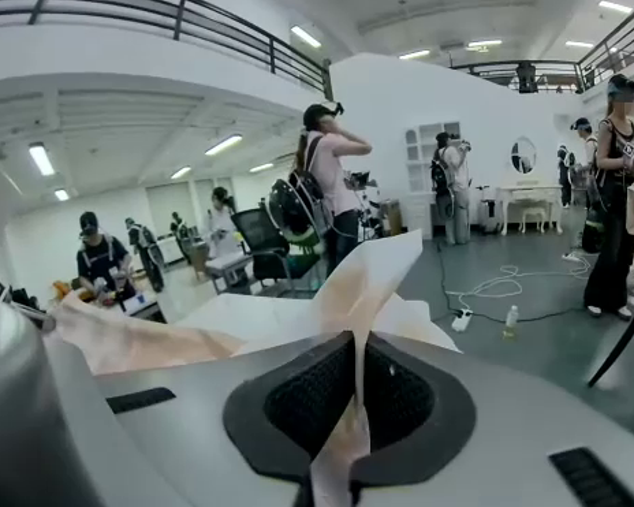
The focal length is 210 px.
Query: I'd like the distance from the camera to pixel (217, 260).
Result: 2.38 m.
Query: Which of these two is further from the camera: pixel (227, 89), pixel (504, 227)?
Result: Pixel (504, 227).
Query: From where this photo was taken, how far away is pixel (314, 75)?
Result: 3.43 m.
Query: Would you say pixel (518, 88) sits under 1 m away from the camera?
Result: No.
